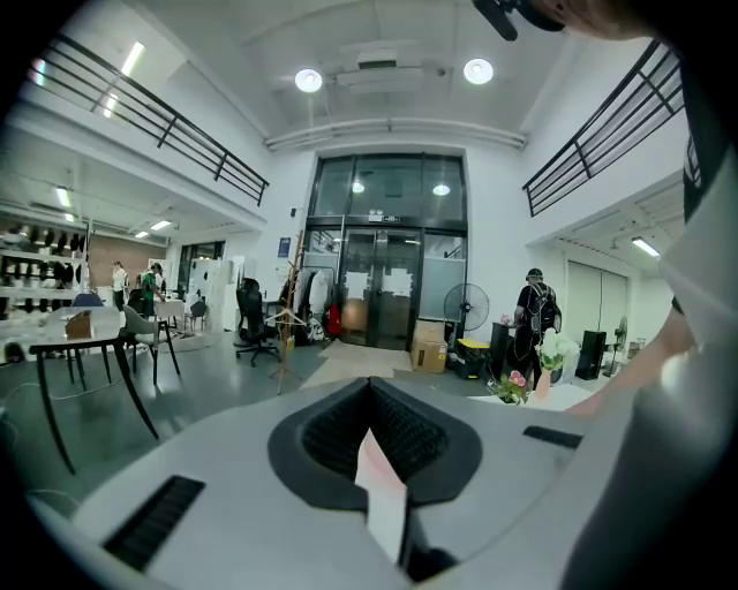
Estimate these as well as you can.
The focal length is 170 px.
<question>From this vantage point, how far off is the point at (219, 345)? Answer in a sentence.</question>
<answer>The point at (219, 345) sits 2.647 m from the camera.</answer>
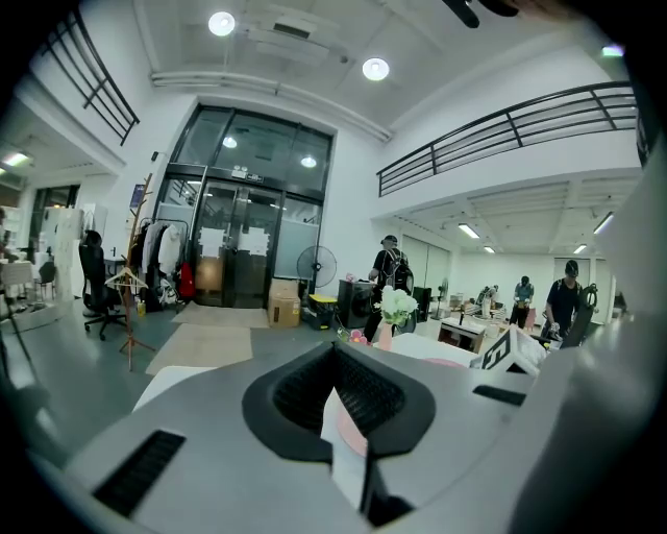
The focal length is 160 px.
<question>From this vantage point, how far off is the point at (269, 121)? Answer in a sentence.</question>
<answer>The point at (269, 121) sits 3.143 m from the camera.</answer>
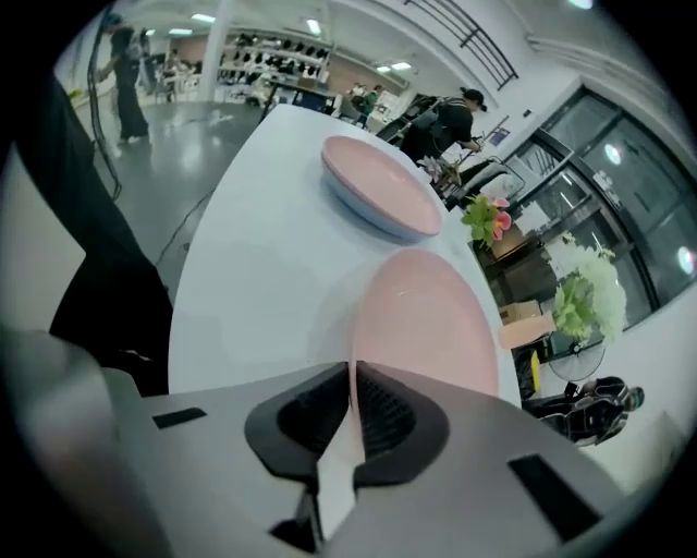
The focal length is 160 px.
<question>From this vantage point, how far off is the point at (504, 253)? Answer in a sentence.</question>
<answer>The point at (504, 253) sits 2.508 m from the camera.</answer>
